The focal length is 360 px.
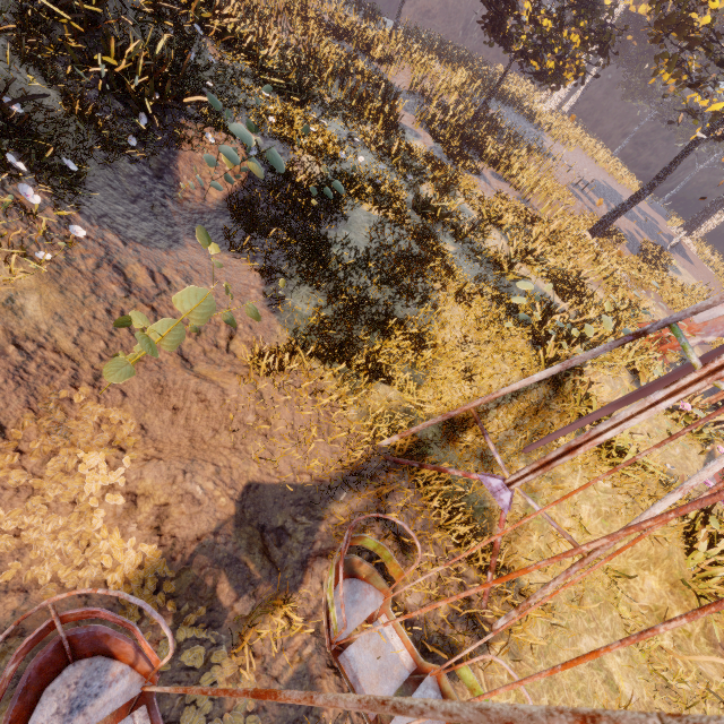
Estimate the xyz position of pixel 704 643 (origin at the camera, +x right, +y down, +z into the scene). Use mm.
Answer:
(6170, 5069, 6527)

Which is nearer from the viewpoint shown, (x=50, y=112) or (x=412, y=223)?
(x=50, y=112)

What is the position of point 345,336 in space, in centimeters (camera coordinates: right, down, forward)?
(-39, -60, 852)

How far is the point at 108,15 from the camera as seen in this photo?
7980 mm

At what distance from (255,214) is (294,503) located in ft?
24.4

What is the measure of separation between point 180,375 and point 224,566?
2.97 metres

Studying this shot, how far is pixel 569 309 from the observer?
11297 mm

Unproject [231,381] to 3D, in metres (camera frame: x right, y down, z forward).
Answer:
(-2.07, 0.31, 5.73)

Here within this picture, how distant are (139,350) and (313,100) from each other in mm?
15640

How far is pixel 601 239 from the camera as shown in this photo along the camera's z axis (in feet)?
78.2

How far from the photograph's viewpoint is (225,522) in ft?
14.5

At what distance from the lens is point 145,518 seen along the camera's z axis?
450 cm

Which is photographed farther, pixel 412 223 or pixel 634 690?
pixel 412 223

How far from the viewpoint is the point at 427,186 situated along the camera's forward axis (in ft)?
52.2

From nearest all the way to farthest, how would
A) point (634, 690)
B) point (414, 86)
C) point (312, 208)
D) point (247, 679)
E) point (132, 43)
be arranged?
point (247, 679) → point (634, 690) → point (132, 43) → point (312, 208) → point (414, 86)

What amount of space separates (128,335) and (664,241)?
44166mm

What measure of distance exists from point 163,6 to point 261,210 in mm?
5762

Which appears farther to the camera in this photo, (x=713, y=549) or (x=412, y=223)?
(x=412, y=223)

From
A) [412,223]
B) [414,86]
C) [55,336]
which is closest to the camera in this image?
[55,336]

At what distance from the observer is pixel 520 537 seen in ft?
21.6

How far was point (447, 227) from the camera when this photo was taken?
45.4 ft

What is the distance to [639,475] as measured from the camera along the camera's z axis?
25.3ft

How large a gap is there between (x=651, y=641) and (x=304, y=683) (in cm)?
623
